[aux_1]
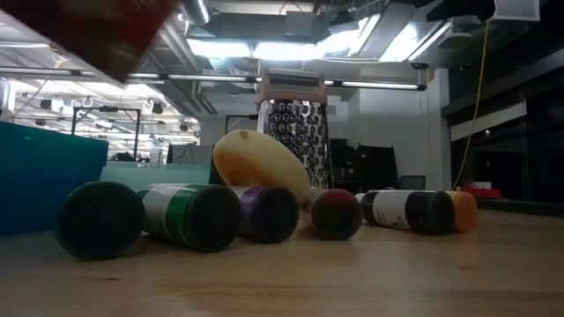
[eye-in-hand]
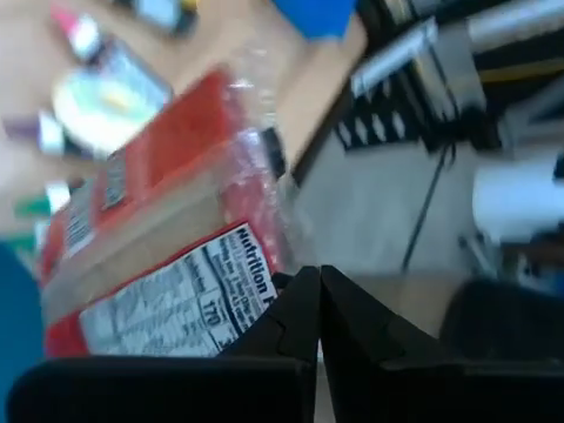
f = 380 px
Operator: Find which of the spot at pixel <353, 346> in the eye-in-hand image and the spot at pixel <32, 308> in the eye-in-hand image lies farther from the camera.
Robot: The spot at pixel <32, 308> in the eye-in-hand image is farther.
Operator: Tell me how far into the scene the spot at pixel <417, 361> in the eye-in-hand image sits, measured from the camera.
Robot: Somewhere near 57 mm.
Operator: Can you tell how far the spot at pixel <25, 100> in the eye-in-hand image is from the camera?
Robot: The camera is 316 mm from the spot at pixel <25, 100> in the eye-in-hand image.
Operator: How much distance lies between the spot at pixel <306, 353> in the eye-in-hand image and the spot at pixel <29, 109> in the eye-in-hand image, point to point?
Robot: Roughly 355 mm.
